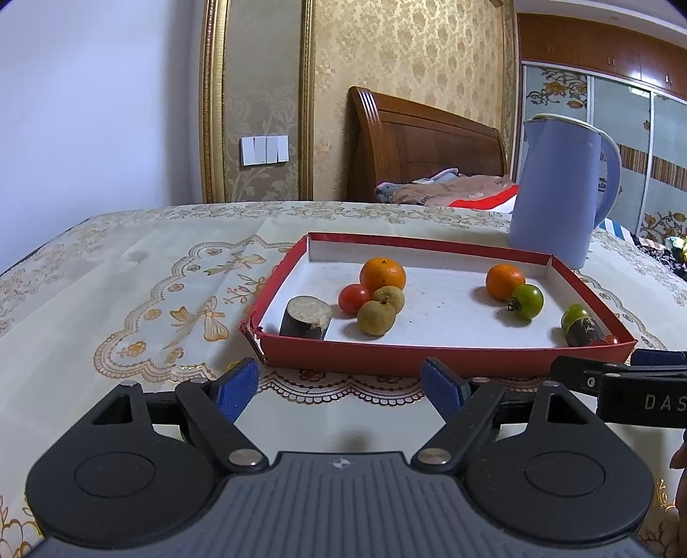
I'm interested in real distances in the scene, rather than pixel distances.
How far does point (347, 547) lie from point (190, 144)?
1022 millimetres

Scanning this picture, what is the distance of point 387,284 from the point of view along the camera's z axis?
0.291m

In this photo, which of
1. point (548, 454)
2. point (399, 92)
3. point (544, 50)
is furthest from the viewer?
point (544, 50)

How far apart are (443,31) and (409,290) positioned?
1.982 meters

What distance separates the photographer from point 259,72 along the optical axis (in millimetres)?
825

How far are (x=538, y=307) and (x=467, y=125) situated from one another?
6.529ft

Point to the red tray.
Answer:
(447, 357)

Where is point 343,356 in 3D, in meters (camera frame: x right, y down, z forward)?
(0.002, 0.047, 0.206)

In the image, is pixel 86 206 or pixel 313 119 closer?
pixel 86 206

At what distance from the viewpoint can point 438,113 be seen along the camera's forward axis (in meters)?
1.555

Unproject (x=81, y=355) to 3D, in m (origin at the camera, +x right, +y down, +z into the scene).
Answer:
(-0.222, 0.060, 0.205)

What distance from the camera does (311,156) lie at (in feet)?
3.570

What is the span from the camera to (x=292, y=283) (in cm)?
31.3

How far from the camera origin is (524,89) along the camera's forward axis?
2.710 meters

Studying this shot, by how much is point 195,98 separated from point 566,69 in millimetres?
3641

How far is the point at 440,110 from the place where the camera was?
61.73 inches

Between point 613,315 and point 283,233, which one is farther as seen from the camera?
point 283,233

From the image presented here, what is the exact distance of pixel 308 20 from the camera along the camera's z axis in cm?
83.3
